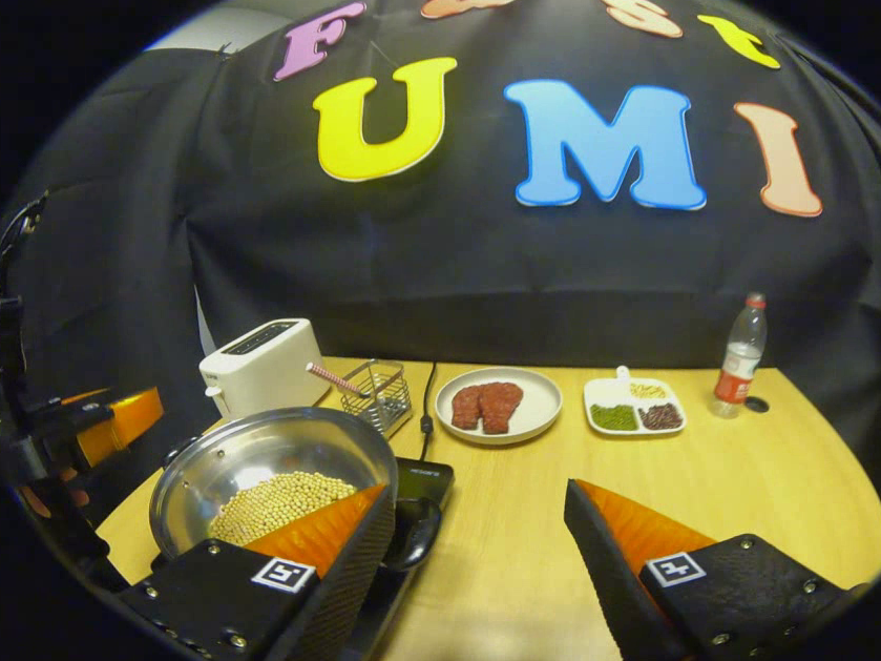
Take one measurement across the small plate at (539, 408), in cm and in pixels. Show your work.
Physical size ≈ 21.4 cm
Edge pixels: (435, 405), (561, 405)
Apparent size = 561 - 435 = 126 px
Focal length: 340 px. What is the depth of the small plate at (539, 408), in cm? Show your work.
Distance = focal length · physical size / apparent size = 340 · 21.4 / 126 = 57.7 cm
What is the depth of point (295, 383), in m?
0.52
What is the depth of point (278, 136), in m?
0.55
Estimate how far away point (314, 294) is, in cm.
73.1
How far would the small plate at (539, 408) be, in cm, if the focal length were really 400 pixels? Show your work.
Distance = focal length · physical size / apparent size = 400 · 21.4 / 126 = 67.9 cm
